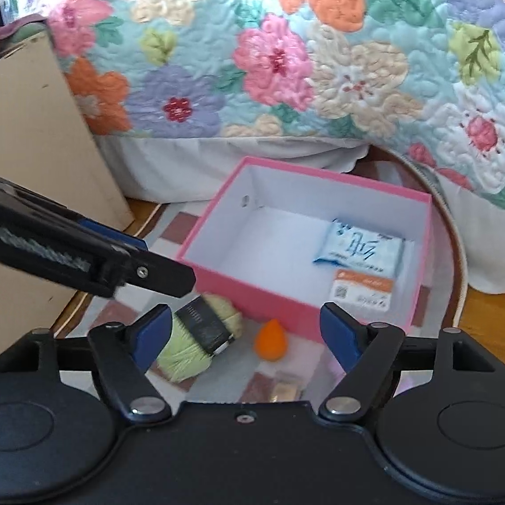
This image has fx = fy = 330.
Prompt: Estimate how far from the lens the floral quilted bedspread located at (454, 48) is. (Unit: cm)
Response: Roughly 23.5 centimeters.

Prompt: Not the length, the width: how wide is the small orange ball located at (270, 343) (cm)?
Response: My estimate is 4.3 centimeters.

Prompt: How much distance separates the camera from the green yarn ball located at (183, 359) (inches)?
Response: Somewhere near 14.0 inches.

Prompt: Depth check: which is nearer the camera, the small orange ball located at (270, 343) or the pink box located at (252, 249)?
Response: the small orange ball

